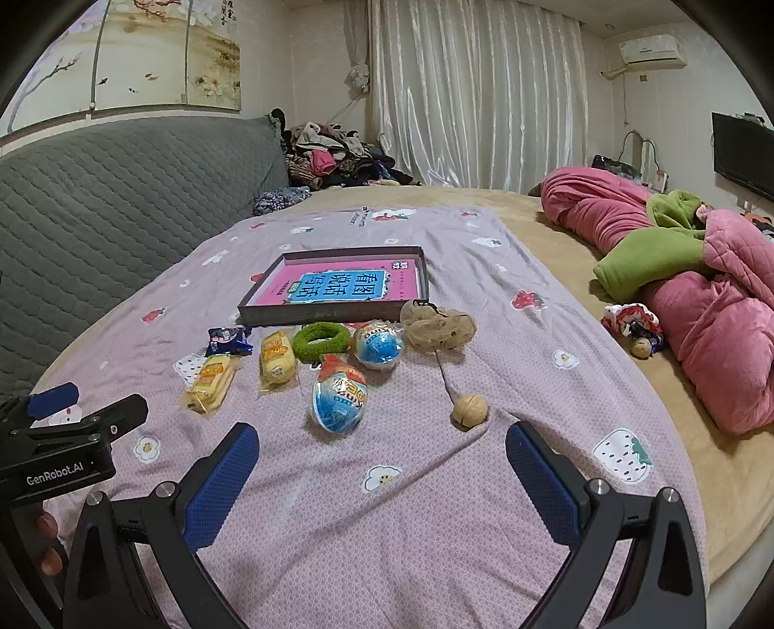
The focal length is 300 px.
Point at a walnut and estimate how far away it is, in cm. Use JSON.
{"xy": [469, 410], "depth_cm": 26.2}
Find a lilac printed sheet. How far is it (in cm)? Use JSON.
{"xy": [484, 484], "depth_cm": 21.3}
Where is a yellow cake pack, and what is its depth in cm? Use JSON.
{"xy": [211, 382], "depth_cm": 29.6}
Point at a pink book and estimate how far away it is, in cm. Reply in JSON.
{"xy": [334, 287], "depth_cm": 53.0}
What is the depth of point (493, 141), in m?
2.189
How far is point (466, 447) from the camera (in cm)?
24.4
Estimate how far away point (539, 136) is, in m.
2.110
